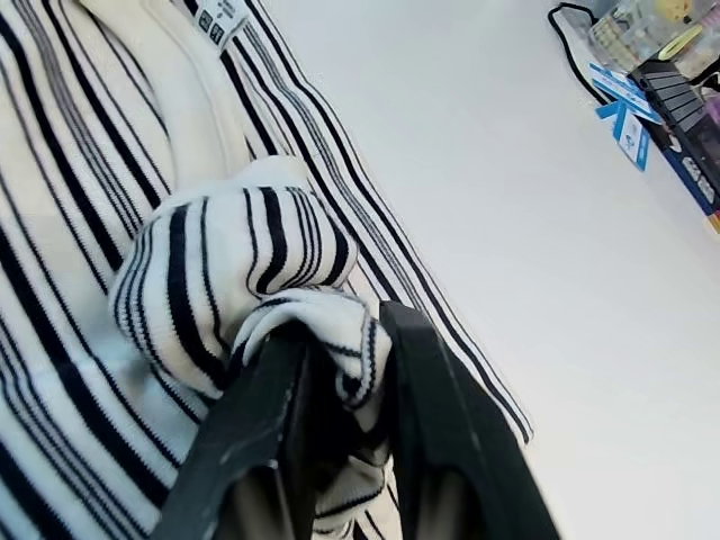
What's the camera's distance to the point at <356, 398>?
65 millimetres
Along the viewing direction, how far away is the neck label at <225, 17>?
160 millimetres
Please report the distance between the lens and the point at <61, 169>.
100 millimetres
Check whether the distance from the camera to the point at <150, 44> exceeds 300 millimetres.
No
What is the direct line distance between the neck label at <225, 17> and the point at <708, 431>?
391 millimetres
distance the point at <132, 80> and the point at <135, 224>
71 millimetres
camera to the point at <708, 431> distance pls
235 millimetres
